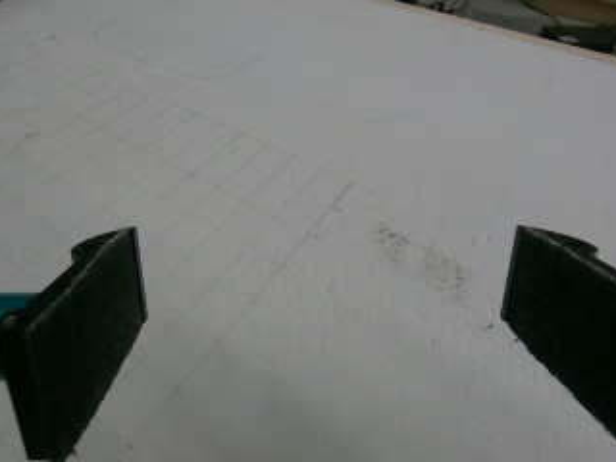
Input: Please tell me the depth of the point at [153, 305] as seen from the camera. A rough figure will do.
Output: Approximately 18 cm.
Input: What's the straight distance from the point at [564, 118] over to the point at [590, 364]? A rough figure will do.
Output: roughly 28 cm
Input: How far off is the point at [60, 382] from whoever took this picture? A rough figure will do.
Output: It's roughly 6 cm from the lens.
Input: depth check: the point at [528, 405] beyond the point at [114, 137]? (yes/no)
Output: no
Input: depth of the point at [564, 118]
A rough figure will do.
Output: Somewhere near 31 cm.
